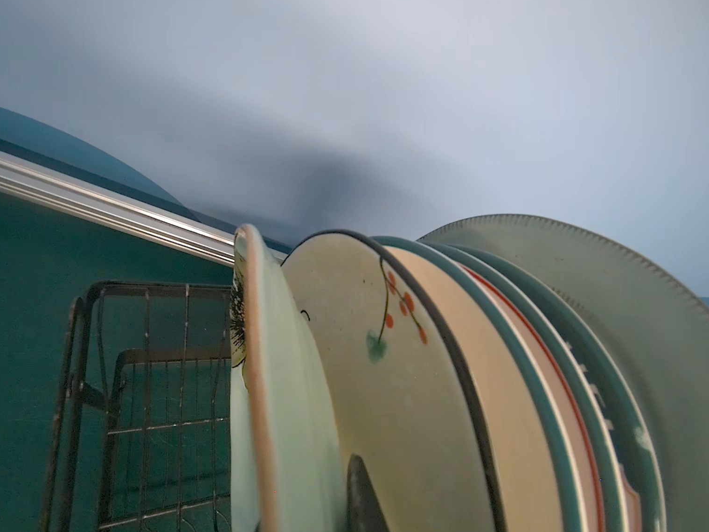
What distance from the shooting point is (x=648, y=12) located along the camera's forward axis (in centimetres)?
24.1

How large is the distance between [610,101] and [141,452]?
0.546 metres

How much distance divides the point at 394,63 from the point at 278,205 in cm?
19.4

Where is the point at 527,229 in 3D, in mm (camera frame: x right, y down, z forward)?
(89, -17, 180)

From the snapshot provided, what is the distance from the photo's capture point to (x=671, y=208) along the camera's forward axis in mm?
383

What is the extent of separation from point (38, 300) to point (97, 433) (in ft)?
0.541

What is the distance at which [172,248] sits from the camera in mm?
433

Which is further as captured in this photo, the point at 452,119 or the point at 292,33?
the point at 452,119

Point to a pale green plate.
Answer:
[285, 373]

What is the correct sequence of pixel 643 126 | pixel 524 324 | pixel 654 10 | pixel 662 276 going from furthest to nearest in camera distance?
pixel 643 126
pixel 654 10
pixel 662 276
pixel 524 324

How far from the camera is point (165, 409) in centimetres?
34.5

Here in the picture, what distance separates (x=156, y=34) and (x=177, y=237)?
207 millimetres

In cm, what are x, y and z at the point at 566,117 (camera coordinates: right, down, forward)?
(17.3, -11.3, 29.9)

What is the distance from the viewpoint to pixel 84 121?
300 mm

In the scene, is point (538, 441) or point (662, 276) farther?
point (662, 276)

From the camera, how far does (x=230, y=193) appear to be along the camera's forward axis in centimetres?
37.5

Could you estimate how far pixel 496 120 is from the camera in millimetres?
299

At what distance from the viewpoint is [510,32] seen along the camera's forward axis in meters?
0.247
